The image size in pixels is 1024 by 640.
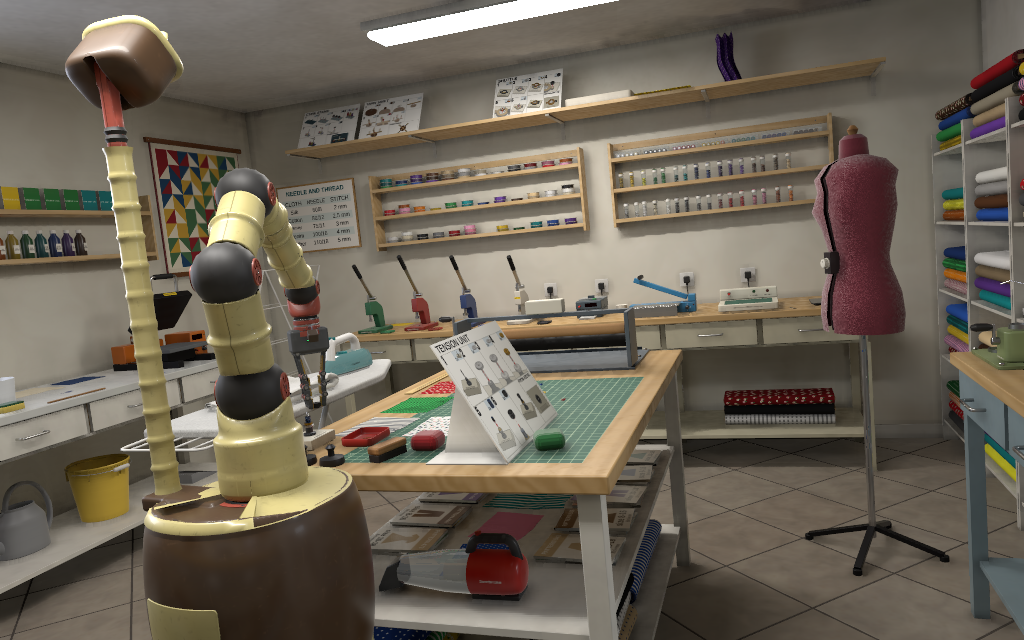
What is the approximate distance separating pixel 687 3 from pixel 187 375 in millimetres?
3135

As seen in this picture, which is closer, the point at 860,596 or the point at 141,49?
the point at 141,49

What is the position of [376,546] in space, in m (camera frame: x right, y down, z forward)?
(-0.381, 0.637, 2.096)

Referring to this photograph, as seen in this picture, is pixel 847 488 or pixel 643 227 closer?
pixel 847 488

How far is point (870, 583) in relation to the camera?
103.00 inches

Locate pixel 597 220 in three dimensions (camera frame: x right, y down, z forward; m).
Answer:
(0.529, -0.615, 4.606)

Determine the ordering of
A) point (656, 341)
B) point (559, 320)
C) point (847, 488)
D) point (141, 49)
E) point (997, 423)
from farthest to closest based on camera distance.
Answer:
1. point (559, 320)
2. point (656, 341)
3. point (847, 488)
4. point (997, 423)
5. point (141, 49)

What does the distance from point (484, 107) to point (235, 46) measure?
1584mm

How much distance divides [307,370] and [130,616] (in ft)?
8.54

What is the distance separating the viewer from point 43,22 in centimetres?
311.1

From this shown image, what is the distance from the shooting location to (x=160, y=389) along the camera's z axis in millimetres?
1397

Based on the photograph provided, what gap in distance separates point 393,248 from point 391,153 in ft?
2.08

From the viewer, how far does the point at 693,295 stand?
403.0cm

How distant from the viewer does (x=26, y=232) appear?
3.58 meters

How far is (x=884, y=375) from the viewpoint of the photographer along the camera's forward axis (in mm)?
4211

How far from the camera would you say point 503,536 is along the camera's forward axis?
174.5 centimetres

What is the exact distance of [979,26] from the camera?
3859 millimetres

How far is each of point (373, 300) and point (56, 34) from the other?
2.43m

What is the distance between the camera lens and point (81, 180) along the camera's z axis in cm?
397.9

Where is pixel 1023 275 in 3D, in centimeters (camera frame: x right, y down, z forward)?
(192.0, -16.7, 279.5)

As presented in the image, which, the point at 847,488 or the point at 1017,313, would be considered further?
the point at 847,488

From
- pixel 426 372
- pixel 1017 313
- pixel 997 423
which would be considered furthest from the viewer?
pixel 426 372

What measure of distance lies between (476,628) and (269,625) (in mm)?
567
